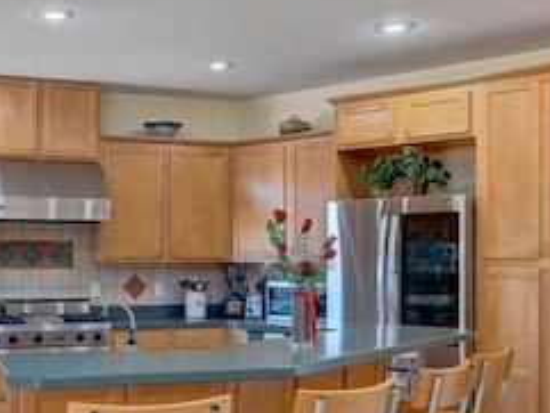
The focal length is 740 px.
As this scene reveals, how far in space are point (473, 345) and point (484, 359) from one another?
4.97ft

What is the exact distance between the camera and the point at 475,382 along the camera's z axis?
3.02m

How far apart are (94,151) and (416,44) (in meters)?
2.23

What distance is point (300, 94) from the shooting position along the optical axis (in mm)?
5918

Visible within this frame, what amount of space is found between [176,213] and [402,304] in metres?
1.83

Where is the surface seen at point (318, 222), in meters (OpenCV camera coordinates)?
(0.27, 0.12, 5.36)

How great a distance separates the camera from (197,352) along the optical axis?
2.68 metres

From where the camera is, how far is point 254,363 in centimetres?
239

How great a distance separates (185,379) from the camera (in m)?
2.19

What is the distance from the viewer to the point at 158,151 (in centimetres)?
556

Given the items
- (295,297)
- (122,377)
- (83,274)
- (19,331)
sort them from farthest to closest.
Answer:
(83,274)
(19,331)
(295,297)
(122,377)

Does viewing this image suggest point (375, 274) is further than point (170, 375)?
Yes

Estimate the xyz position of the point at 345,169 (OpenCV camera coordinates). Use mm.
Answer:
(443, -234, 5243)

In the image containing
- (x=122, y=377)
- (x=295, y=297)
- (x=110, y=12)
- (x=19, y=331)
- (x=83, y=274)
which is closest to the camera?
(x=122, y=377)

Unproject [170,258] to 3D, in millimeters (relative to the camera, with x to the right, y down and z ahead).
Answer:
(-808, 400, 5586)

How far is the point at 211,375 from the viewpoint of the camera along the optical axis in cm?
222

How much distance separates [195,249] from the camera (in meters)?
5.66

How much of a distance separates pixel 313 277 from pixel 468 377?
666 millimetres

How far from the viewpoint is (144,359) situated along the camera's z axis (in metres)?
2.43

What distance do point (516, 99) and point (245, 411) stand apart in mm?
2776

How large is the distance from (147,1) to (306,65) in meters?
1.62

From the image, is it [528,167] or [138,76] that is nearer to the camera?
[528,167]

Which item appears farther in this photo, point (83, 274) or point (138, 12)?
point (83, 274)
